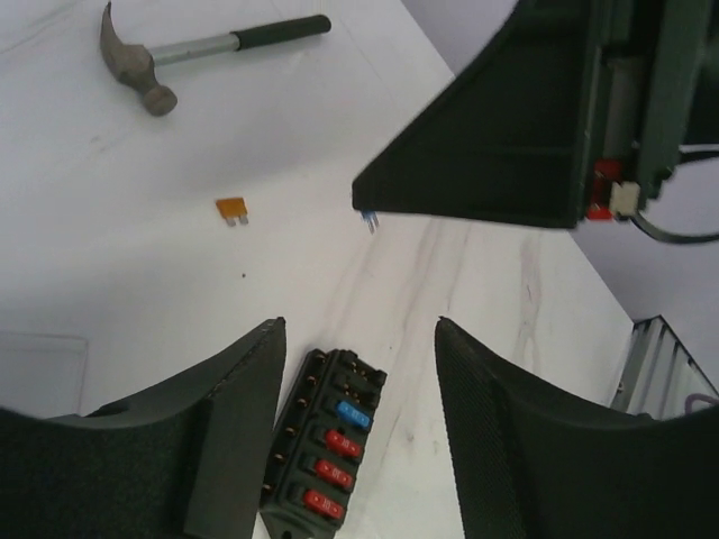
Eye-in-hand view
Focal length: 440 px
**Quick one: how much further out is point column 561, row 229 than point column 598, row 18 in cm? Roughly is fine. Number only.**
2

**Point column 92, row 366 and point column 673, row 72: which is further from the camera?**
point column 92, row 366

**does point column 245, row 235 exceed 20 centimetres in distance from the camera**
yes

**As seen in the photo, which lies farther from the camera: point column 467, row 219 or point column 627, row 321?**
point column 627, row 321

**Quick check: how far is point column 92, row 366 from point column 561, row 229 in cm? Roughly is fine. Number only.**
21

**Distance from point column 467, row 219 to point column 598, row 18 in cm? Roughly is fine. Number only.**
7

